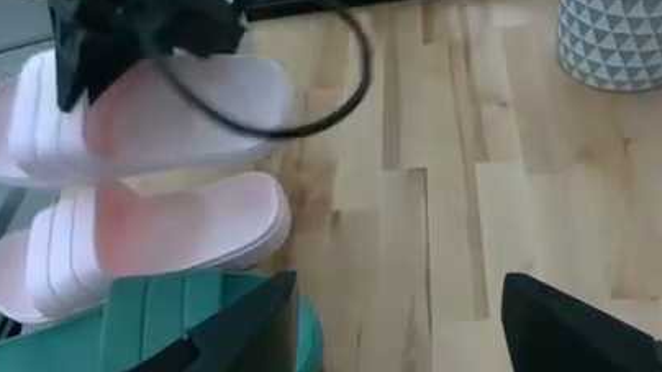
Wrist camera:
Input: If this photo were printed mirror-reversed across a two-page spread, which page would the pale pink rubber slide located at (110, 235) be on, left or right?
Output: right
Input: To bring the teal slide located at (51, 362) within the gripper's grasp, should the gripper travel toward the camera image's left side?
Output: yes
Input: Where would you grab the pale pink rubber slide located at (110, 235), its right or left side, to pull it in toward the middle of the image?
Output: right
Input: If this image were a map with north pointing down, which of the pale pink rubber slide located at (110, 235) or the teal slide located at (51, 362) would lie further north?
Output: the teal slide
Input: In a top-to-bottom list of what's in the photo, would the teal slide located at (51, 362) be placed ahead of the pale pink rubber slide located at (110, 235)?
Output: no
